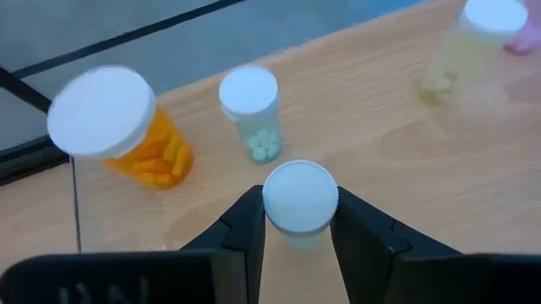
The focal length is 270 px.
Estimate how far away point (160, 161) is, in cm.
15.3
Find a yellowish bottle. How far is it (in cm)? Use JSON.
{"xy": [491, 21], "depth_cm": 12.5}
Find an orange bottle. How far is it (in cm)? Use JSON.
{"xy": [110, 125], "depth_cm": 11.5}
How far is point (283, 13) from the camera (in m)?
1.58
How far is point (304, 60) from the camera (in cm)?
20.2
